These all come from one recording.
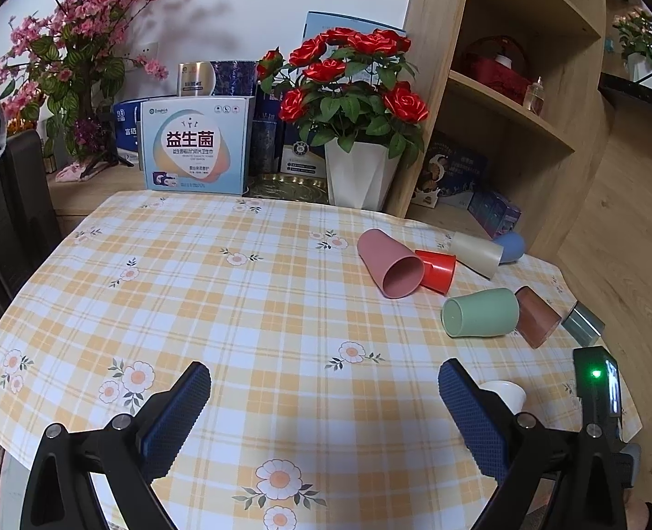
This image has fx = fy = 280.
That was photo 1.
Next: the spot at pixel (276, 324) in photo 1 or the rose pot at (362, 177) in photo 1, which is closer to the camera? spot at pixel (276, 324) in photo 1
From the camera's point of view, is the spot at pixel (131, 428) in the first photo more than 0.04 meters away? yes
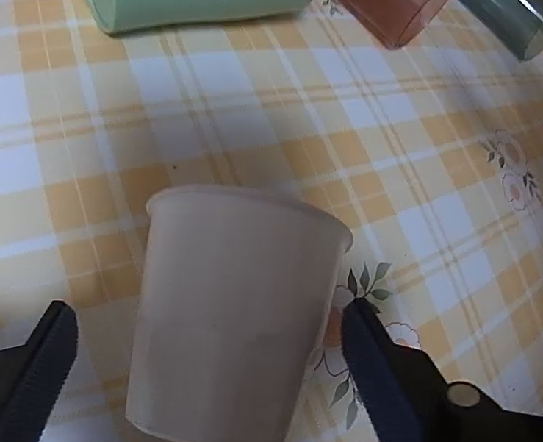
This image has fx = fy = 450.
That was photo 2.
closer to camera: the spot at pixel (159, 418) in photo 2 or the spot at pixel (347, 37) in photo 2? spot at pixel (159, 418) in photo 2
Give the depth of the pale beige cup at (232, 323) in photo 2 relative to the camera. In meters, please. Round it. 0.09
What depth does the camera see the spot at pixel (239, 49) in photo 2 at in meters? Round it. 0.22
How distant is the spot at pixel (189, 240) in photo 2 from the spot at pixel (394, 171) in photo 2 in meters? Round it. 0.16
